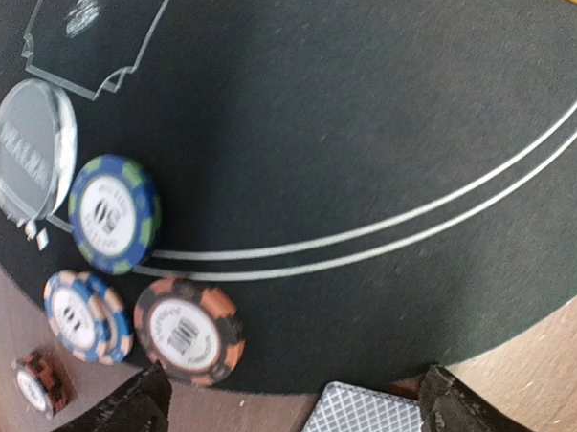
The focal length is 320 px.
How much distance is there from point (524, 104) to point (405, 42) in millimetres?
39

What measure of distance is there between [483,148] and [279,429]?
4.76 inches

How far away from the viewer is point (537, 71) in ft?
0.23

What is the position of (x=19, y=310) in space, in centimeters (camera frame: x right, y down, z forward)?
(-15.4, 5.3, 13.4)

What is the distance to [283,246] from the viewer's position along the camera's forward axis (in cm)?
9.2

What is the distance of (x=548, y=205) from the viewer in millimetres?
74

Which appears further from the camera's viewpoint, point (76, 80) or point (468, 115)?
point (76, 80)

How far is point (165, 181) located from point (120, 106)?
0.03 m

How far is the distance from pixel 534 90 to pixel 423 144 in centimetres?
4.0

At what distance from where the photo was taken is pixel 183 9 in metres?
0.09

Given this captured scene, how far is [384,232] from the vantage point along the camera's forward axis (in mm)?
86

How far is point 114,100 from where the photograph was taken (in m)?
0.10

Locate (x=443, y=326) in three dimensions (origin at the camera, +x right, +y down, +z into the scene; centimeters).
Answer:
(4.7, 3.3, 8.6)

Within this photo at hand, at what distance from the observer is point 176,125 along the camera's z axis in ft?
0.31

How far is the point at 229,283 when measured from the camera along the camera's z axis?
9.8cm

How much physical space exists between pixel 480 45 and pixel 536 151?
34 mm

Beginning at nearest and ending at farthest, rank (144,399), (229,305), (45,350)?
(144,399), (229,305), (45,350)

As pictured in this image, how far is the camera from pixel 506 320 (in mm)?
82

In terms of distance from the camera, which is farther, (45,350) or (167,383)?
(45,350)

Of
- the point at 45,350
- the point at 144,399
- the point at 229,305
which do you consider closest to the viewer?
the point at 144,399

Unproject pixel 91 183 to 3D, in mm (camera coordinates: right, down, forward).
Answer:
(-68, -12, 97)

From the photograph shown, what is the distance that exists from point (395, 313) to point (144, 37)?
0.12m
